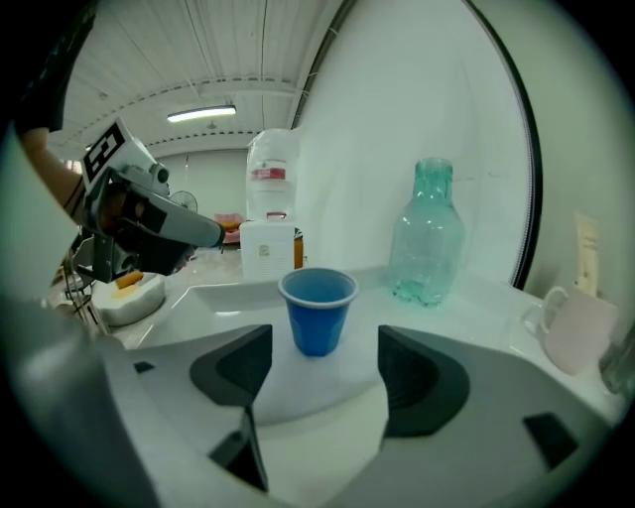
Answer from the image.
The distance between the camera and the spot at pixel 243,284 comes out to 8.8in.
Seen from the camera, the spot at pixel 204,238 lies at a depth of 4.7in.
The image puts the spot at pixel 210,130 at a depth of 102.4in.
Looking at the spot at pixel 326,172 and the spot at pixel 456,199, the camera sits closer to the spot at pixel 456,199.
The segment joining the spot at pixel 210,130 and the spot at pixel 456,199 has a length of 190.4in.
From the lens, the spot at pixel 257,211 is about 29.8in away.
